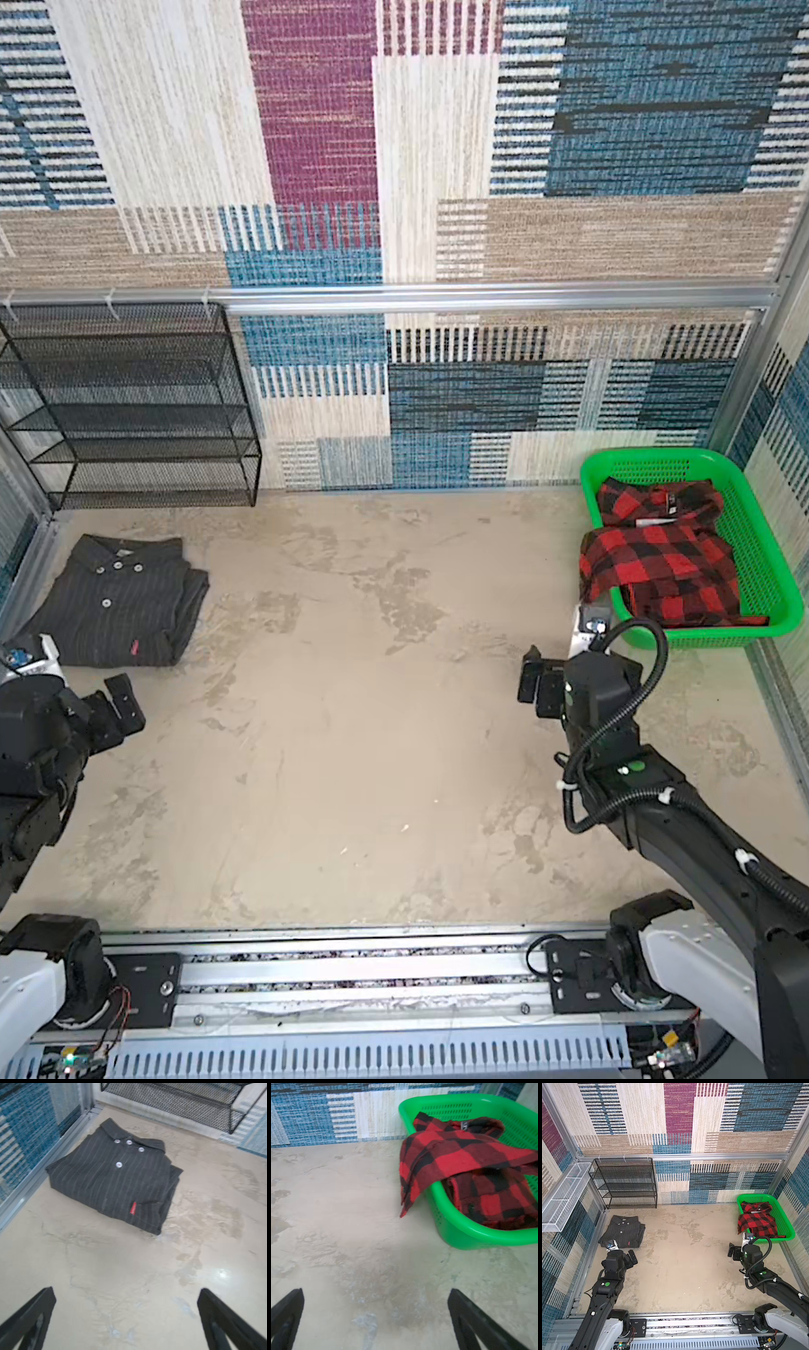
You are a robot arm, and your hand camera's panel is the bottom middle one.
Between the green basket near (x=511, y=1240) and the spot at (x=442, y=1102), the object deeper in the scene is the spot at (x=442, y=1102).
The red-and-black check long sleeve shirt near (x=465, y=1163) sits 0.194 m from the camera.
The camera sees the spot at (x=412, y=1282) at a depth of 0.224 m.
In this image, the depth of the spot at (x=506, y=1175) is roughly 0.280 m.
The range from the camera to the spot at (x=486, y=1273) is 0.251 m.
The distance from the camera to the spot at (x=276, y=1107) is 0.335 m.
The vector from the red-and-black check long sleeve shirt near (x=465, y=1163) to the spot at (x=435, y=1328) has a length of 0.191 m.
